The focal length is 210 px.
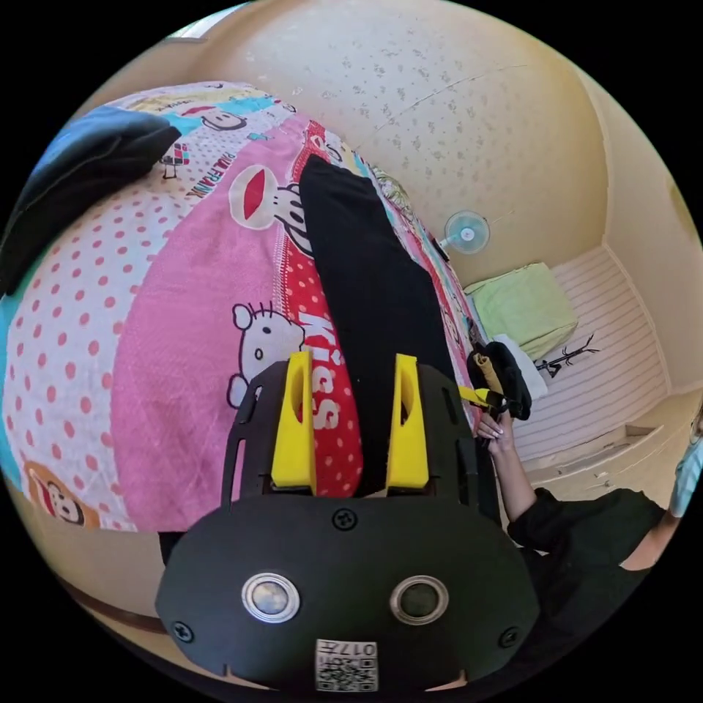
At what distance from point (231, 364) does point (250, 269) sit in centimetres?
11.5

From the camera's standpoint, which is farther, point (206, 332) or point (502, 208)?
point (502, 208)

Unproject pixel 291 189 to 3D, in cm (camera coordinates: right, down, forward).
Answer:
(-13.4, -35.7, 33.5)

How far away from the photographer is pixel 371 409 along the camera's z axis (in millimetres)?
264

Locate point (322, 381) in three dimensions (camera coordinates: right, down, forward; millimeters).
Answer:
(-35, 23, 220)

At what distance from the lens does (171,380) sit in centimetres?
11.3

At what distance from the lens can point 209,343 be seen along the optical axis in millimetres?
144

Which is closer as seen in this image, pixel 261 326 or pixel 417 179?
pixel 261 326

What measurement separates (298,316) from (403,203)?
4.882 feet

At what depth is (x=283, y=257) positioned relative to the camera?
247 millimetres

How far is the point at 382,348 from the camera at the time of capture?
1.043ft

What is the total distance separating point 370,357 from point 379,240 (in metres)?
0.33

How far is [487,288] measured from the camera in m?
2.58

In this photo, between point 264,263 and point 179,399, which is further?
point 264,263

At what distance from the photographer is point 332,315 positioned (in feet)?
0.88

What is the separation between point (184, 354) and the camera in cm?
12.5

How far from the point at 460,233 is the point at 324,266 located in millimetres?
2005

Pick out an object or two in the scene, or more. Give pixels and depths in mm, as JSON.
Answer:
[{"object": "green cushion", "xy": [523, 307], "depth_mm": 2239}, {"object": "fan", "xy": [465, 233], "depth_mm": 1592}, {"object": "cartoon-print bedspread", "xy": [183, 293], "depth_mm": 137}]
